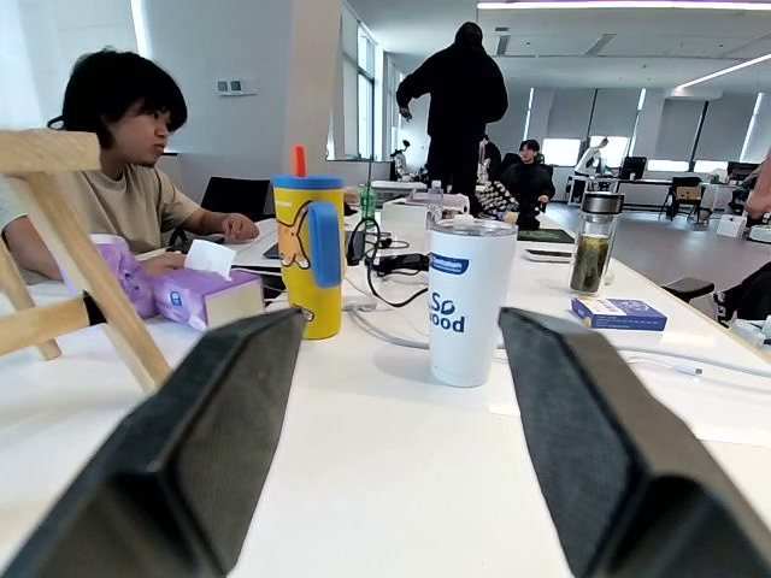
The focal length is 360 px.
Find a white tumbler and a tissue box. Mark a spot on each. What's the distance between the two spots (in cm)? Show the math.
White tumbler: pixel (470, 302), depth ≈ 34.9 cm
Tissue box: pixel (199, 295), depth ≈ 47.7 cm
Difference across the image ≈ 32.6 cm
Depth difference = 47.7 - 34.9 = 12.8 cm
Distance = sqrt(difference across the image^2 + depth difference^2) = sqrt(32.6^2 + 12.8^2) = 35.0 cm
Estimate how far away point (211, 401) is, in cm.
6.0
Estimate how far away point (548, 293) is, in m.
0.69
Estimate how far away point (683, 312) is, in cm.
60.5
